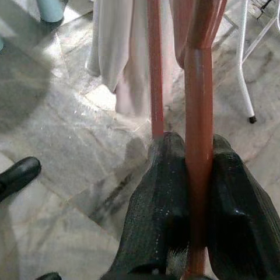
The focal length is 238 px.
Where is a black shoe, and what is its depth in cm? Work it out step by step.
Pixel: (12, 175)
Endpoints: (2, 171), (16, 191)
Size in the image = √((16 − 2)² + (191 − 171)²) = 24 px
Actual size ≈ 6.6 cm
Distance from the camera = focal length × actual size / size in the image = 238 × 6.6 / 24 = 65.5 cm
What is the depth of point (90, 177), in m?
0.726
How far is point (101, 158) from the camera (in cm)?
75.4
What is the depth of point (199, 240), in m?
0.070
